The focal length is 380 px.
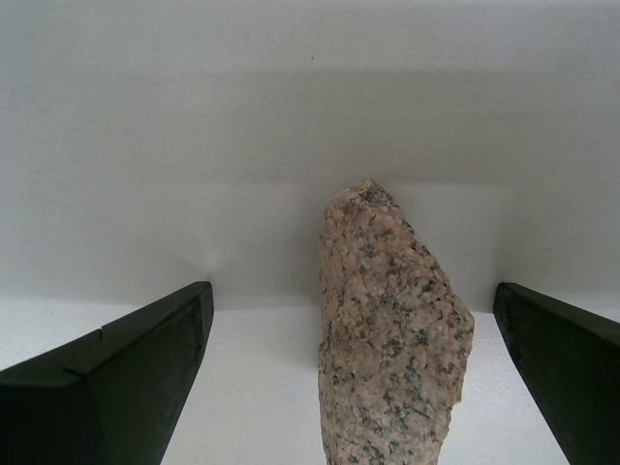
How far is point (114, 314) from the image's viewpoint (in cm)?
11.3
